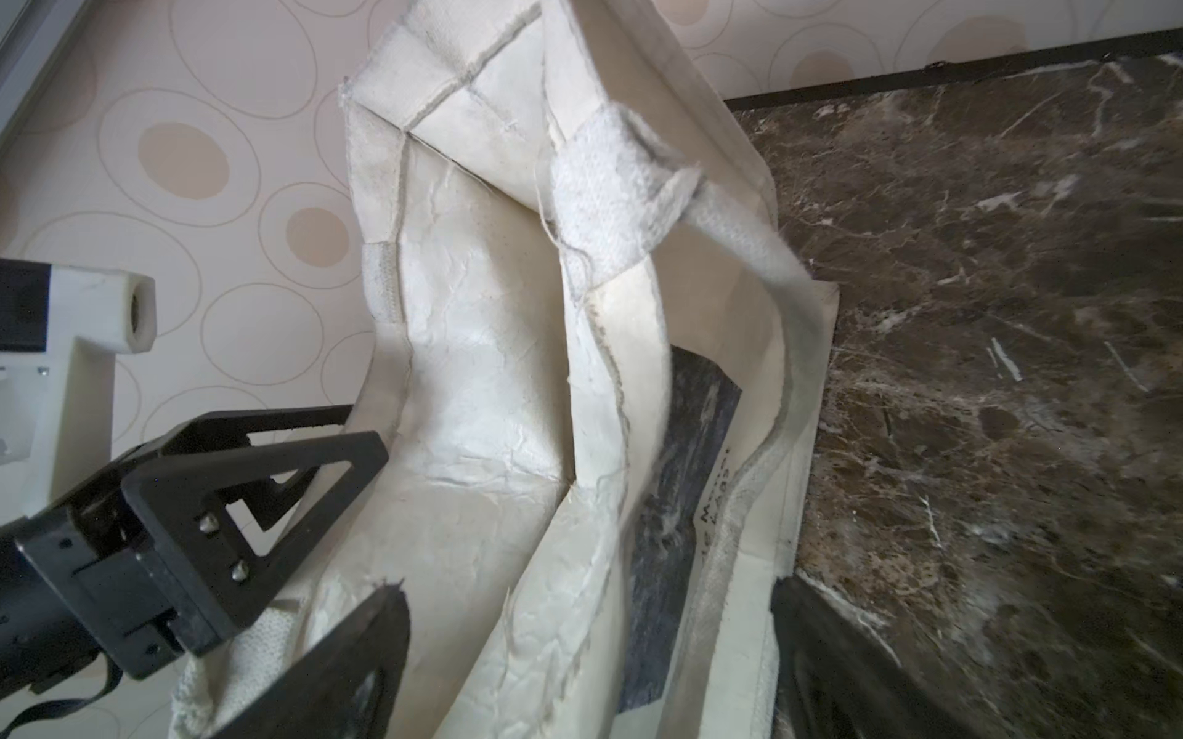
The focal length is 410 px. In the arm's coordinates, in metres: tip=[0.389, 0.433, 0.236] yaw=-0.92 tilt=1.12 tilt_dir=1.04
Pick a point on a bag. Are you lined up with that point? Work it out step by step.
Bag: at (593, 96)
Where the gripper would land, going straight down: (812, 607)
Gap right in the image ≈ 0.033 m (as if seen from straight overhead; perspective puts the point's pixel left of the landing spot)
Gap up in the image ≈ 0.097 m
Image right, in the arm's axes = (cos(yaw), sin(yaw)) = (cos(-0.92), sin(-0.92)) = (0.606, -0.796)
Image up, in the arm's axes = (-sin(yaw), cos(yaw)) = (0.796, 0.606)
Move = gap right × image right + gap up × image up = 0.033 × (0.606, -0.796) + 0.097 × (0.796, 0.606) = (0.097, 0.033) m
Target = tip + move = (0.389, 0.433) + (0.097, 0.033) = (0.486, 0.466) m
Distance to move = √(0.097² + 0.033²) = 0.102 m
Lined up (within 0.02 m)? 0.102 ≥ 0.02, so no
